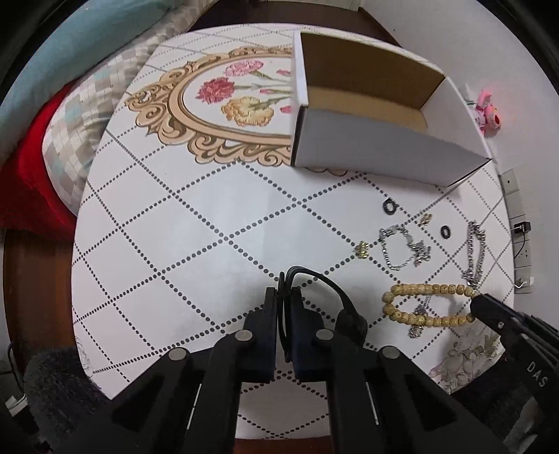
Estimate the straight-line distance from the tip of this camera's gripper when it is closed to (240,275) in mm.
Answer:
39

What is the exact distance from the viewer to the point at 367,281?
15.8 centimetres

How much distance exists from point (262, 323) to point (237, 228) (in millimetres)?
89

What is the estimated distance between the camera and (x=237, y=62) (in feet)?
0.665

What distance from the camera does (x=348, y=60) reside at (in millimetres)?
154

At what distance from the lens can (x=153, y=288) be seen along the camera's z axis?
148 mm

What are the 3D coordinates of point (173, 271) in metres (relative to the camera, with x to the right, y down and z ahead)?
(-0.085, 0.027, 0.152)

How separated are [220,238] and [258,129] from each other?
107mm

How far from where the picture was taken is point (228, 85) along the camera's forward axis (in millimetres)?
193

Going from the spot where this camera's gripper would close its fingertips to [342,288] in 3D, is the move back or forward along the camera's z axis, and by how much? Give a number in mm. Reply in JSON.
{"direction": "forward", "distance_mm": 26}

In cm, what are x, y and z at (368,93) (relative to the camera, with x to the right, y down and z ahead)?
(10.3, -16.9, 19.6)

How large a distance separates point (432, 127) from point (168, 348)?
35.7cm

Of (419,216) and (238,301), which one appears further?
(419,216)

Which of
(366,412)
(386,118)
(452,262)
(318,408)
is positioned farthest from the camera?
(386,118)

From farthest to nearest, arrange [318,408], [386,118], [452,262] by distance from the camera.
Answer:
1. [386,118]
2. [452,262]
3. [318,408]

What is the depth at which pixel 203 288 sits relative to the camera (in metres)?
0.151

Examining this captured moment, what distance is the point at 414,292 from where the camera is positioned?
0.157 metres

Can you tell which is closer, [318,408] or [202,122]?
[318,408]

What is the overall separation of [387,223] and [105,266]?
258mm

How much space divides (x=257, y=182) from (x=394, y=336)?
17.3 centimetres

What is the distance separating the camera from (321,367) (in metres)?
0.066

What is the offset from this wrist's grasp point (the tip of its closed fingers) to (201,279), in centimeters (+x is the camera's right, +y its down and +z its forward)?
(-6.0, -0.2, 2.2)

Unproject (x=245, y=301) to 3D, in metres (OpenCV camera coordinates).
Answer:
(-0.026, 0.047, 0.151)

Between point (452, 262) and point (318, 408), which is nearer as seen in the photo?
point (318, 408)

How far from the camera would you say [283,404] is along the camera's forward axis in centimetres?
13.5

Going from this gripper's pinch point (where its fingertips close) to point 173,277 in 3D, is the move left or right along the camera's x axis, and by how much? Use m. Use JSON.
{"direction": "left", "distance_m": 0.084}

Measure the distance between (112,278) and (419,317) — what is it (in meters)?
0.277
